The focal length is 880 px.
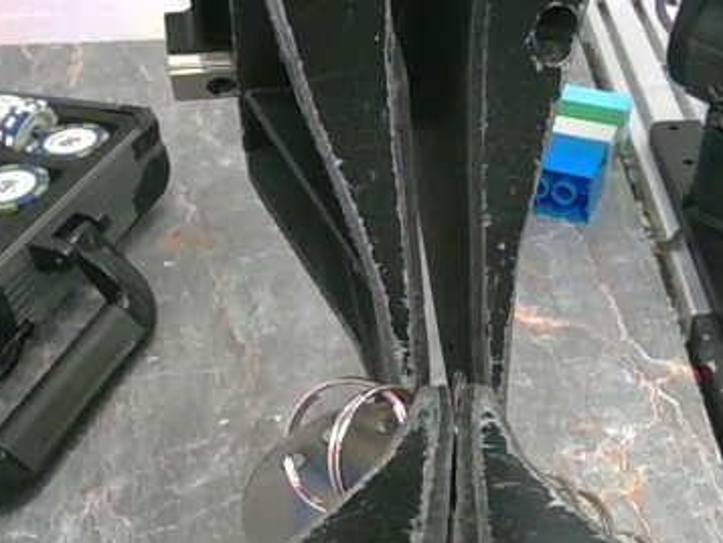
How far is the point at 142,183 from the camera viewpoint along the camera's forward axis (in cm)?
49.5

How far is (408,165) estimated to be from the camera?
0.465ft

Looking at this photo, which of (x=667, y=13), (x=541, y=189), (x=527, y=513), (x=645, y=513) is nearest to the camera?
(x=527, y=513)

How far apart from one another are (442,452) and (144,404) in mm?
323

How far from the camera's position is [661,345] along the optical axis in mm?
410

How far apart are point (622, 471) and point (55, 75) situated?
0.511 metres

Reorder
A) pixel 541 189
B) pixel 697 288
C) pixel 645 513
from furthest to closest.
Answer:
pixel 541 189, pixel 697 288, pixel 645 513

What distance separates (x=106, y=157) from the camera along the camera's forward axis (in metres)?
0.468

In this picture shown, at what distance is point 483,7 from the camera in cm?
13.2

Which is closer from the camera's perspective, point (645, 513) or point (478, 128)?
point (478, 128)

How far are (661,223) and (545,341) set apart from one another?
120mm

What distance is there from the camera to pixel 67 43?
2.342 ft

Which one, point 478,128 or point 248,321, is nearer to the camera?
point 478,128

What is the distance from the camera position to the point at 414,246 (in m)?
0.148

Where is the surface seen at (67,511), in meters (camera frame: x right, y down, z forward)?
(-0.118, 0.098, 0.370)

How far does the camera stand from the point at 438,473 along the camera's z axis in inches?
4.07

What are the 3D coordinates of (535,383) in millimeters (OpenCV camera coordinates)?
(81, 52, 400)

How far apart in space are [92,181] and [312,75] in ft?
1.144

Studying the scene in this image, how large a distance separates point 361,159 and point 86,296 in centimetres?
35.0

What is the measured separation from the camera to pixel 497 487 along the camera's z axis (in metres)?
0.097

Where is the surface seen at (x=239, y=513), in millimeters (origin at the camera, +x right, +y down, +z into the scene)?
(-48, 98, 362)

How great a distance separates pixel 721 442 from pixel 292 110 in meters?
0.289

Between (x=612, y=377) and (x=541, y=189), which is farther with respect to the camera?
(x=541, y=189)
